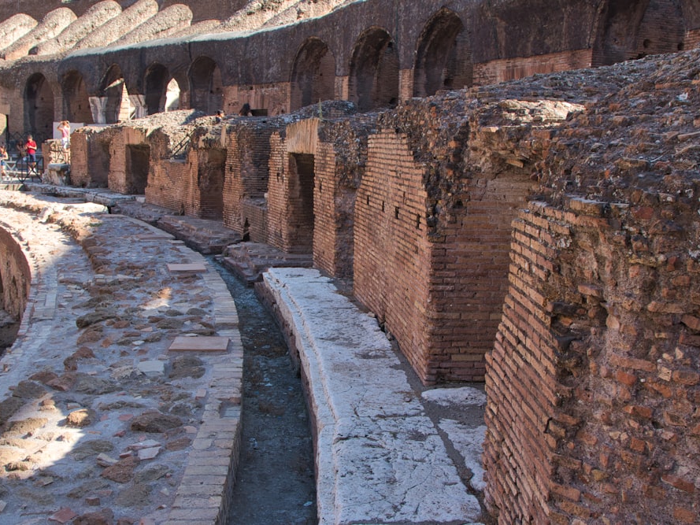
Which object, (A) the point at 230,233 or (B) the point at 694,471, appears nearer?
(B) the point at 694,471

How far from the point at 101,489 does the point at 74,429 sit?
0.80 meters

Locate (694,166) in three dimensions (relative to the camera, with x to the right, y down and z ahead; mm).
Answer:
(1111, -310, 2227)

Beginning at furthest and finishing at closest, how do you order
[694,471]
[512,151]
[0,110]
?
[0,110], [512,151], [694,471]

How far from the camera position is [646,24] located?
11756 millimetres

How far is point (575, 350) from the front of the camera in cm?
256

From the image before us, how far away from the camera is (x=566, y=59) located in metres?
11.8

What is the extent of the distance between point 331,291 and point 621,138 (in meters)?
5.10

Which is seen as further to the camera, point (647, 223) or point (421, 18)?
point (421, 18)

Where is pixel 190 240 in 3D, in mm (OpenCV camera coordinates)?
(-2936, -404, 12520)

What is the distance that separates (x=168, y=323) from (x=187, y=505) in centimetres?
325

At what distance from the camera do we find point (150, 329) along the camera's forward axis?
644cm

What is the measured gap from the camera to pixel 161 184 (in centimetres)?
1587

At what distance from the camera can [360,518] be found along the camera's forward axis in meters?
3.25

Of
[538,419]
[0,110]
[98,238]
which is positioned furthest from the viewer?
[0,110]

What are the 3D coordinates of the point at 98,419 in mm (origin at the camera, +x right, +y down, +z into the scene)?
(-1689, 1053, 4572)

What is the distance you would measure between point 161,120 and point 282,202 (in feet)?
28.9

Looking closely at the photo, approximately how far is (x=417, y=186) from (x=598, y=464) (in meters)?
2.99

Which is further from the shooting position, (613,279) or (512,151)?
(512,151)

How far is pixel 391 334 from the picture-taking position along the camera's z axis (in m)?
5.90

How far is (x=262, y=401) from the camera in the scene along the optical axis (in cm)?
599

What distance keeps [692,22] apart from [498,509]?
907 centimetres

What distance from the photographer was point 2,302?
488 inches
